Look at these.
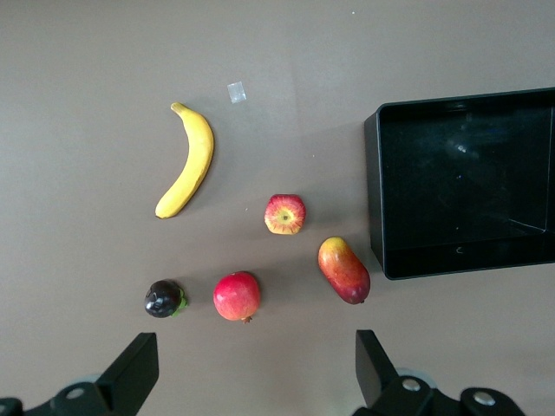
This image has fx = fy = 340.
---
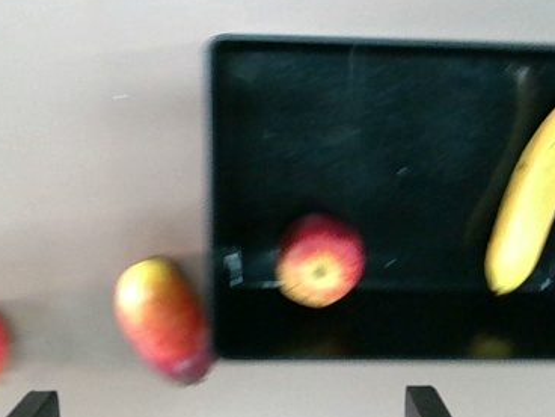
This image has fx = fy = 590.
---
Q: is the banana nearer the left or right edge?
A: Right.
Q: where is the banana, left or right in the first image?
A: Left.
